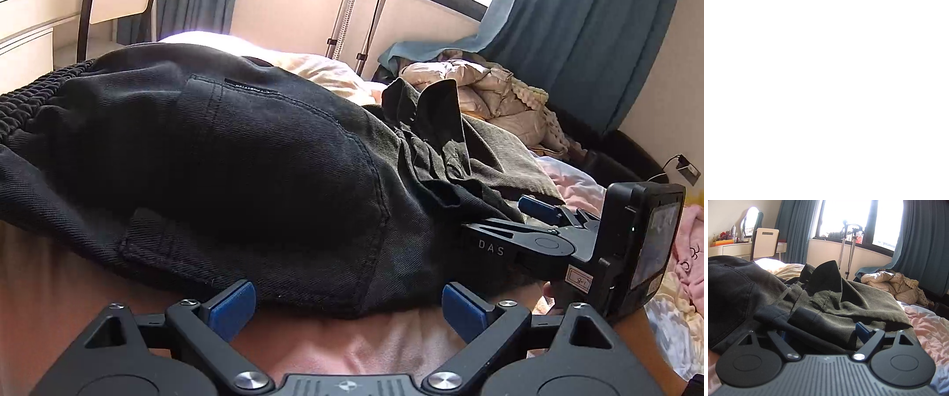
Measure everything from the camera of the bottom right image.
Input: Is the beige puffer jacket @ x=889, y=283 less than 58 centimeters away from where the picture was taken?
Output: No.
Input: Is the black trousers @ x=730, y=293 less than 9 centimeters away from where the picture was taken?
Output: No.
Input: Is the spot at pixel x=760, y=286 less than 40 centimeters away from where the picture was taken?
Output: Yes.
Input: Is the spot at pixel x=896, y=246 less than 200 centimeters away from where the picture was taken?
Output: Yes.
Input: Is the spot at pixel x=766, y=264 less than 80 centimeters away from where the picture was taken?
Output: Yes.
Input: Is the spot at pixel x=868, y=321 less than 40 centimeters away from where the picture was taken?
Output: Yes.
